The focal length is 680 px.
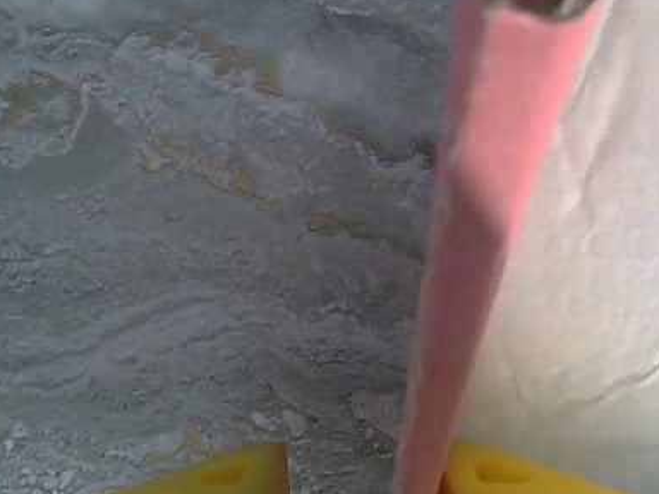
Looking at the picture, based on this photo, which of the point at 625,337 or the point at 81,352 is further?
the point at 81,352

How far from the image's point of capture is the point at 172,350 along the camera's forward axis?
0.414 ft

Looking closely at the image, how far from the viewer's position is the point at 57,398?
0.421 ft

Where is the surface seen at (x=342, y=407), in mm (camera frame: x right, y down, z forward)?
(2, 29, 125)

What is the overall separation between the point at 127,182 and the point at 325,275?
40 mm

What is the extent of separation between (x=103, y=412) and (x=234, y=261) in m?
0.038

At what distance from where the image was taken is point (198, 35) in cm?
12.1

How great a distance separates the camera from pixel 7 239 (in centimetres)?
12.6

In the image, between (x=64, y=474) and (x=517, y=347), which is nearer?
(x=517, y=347)

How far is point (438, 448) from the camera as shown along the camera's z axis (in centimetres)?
7.4

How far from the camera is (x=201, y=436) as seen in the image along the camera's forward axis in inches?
5.00

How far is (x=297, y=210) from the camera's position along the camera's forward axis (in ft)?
0.402

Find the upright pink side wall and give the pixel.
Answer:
(476, 242)

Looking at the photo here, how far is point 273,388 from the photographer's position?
0.125 meters

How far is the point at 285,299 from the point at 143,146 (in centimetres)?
3.8

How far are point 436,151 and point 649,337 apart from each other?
4.7cm

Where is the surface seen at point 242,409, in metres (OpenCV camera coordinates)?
(-0.016, 0.030, 0.126)
